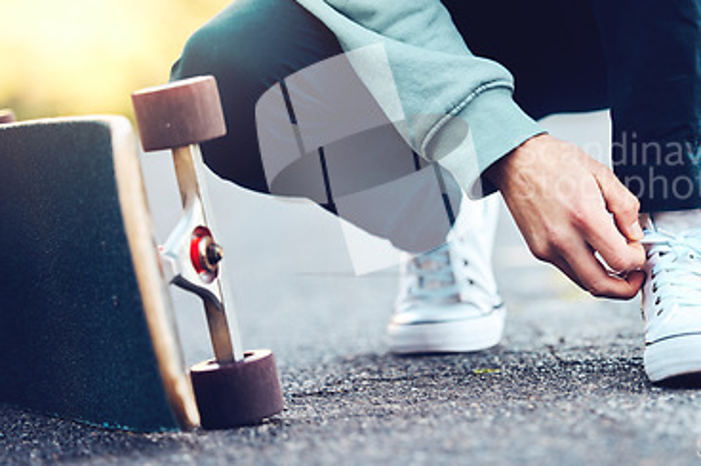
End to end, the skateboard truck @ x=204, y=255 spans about 24 centimetres.
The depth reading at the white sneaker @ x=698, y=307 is 110 centimetres.
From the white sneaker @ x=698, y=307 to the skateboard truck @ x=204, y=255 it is 36 centimetres.
